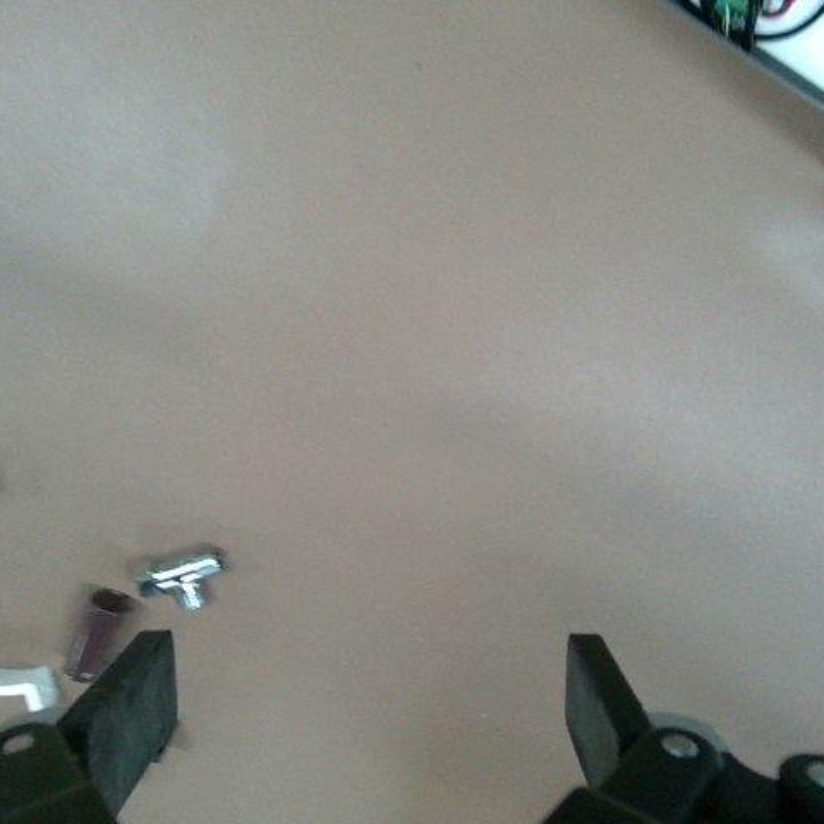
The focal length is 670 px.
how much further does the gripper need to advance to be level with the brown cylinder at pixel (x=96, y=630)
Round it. 30 cm
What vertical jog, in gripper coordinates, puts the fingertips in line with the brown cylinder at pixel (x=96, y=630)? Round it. 11 cm down
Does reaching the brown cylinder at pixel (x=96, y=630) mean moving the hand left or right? Left
